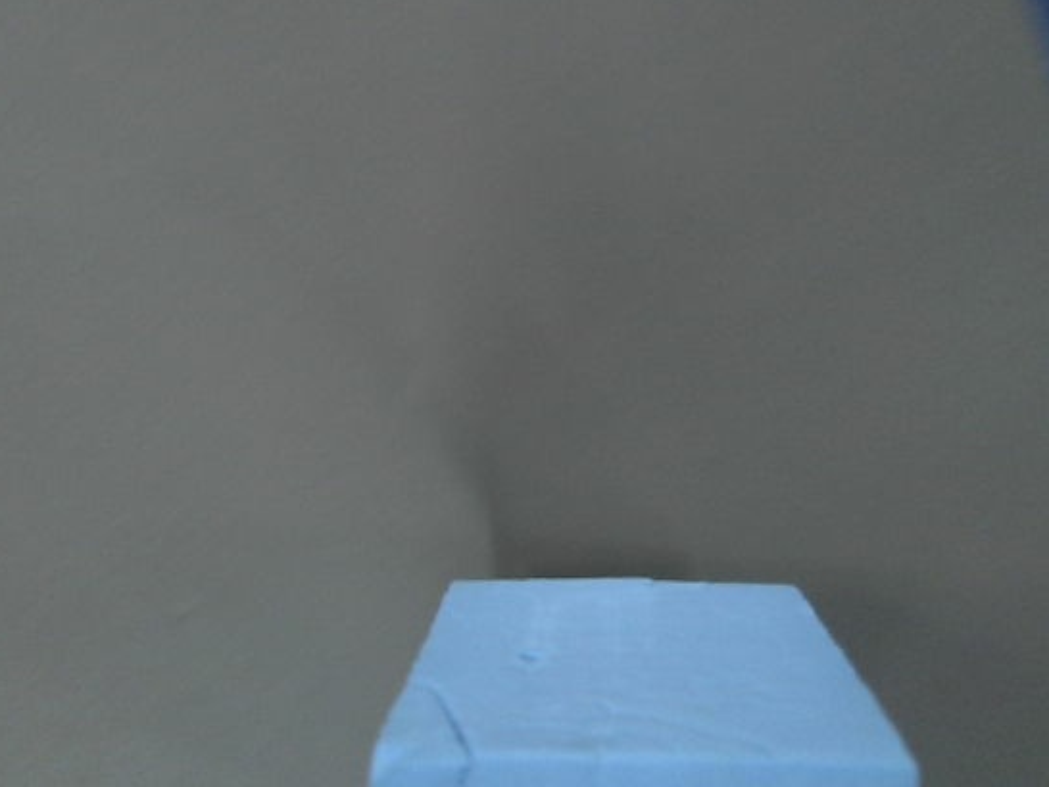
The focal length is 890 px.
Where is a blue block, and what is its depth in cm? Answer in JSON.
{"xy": [550, 682], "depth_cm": 11.4}
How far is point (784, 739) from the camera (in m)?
0.101
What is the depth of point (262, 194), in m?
0.177
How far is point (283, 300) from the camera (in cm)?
17.8
